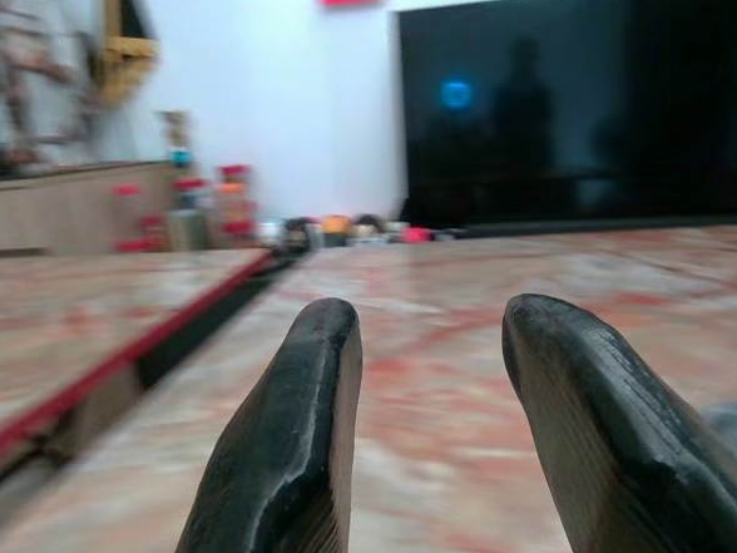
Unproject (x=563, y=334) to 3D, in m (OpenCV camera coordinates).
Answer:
(0.030, 0.009, 0.078)

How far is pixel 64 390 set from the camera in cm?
47.5

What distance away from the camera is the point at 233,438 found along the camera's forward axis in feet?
0.207

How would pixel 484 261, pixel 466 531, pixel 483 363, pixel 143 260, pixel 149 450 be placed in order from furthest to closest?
pixel 143 260 → pixel 484 261 → pixel 483 363 → pixel 149 450 → pixel 466 531

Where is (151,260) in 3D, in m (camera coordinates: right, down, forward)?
(-0.419, -0.032, 0.970)

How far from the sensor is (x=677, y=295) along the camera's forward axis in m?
0.528

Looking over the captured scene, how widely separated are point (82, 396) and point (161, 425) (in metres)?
0.178

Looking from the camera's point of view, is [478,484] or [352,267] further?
[352,267]

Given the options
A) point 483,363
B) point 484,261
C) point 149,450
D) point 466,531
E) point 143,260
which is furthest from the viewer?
point 143,260

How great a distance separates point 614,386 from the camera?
6.4 centimetres

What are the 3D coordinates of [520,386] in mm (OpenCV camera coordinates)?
(30, 22, 100)

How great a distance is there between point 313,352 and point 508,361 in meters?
0.051

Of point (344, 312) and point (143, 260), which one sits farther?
point (143, 260)

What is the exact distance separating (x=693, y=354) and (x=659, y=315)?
0.280 ft

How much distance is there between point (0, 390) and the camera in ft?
1.552

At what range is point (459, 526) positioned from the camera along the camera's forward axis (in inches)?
9.96

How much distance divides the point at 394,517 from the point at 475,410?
11.5 centimetres

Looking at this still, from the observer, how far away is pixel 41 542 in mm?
278

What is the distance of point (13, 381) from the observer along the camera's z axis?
489 millimetres

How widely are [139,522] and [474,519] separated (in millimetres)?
186

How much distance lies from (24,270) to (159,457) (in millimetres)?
840

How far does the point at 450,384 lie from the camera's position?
15.62 inches

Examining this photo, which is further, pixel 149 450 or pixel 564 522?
pixel 149 450
